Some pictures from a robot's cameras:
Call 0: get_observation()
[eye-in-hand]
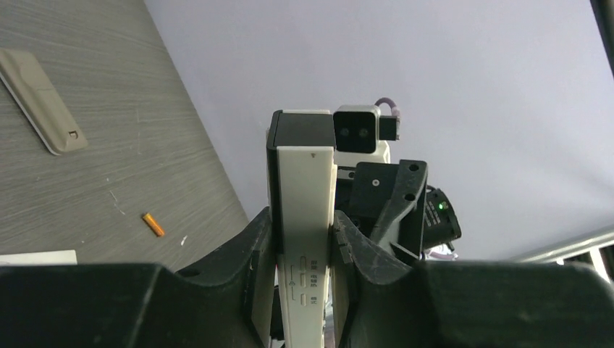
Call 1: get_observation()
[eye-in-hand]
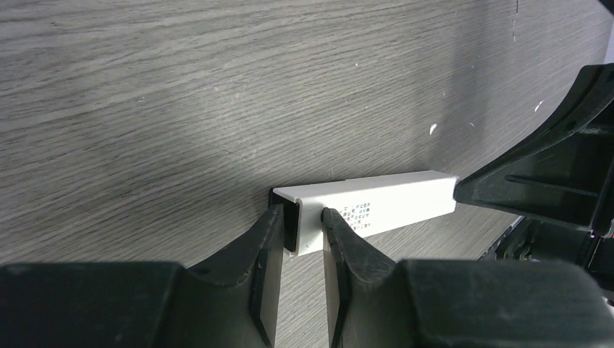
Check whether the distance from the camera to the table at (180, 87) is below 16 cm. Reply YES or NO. YES.
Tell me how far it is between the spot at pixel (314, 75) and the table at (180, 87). 6.7 cm.
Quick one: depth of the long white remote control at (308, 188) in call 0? 10.9 cm.
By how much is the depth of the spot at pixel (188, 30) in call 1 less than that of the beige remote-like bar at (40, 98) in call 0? 25.1 cm.
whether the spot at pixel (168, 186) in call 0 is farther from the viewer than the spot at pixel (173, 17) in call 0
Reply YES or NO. NO.
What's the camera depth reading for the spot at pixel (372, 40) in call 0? 74.3 cm.
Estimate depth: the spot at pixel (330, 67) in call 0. 76.1 cm.
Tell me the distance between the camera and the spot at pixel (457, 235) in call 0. 31.2 cm.
